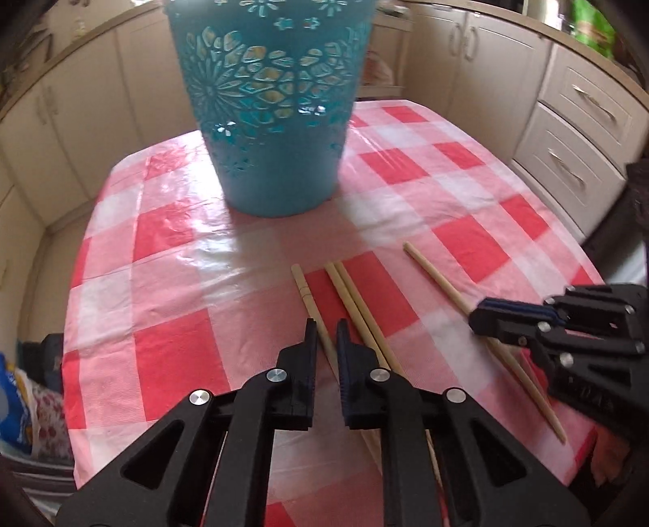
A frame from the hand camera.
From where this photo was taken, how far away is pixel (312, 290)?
146 millimeters
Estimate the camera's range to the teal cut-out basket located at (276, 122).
115 millimeters
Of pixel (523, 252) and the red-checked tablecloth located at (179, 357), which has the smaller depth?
The red-checked tablecloth located at (179, 357)
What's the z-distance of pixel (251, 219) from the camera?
178 millimeters
